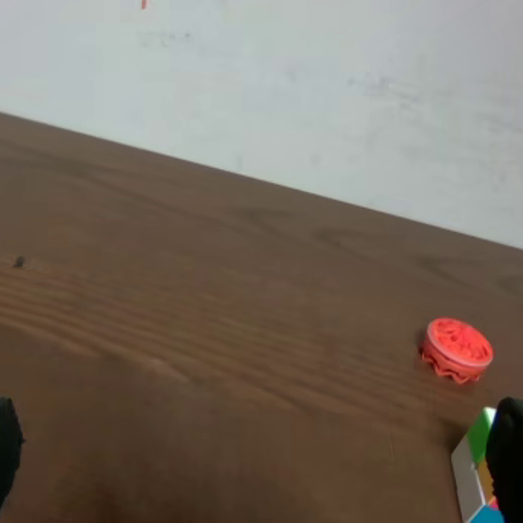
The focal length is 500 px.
remaining stroke from fingertips to the orange round toy seen at [458, 349]: 9.2 inches
left or right from the jaws to the orange round toy seen at [458, 349]: right
